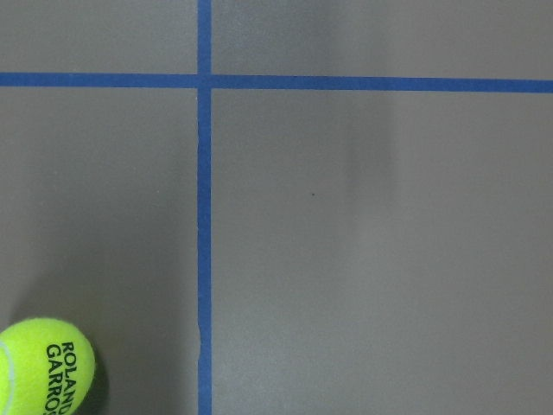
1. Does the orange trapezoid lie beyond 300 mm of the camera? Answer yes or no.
I can't tell, because I don't see any orange trapezoid.
2. Can you see a ball marked ROLAND GARROS? Answer yes or no.
Yes
3. From this vantage point, how far off is point <46, 134>? Answer in mm. Tell me briefly.
Looks like 292 mm.
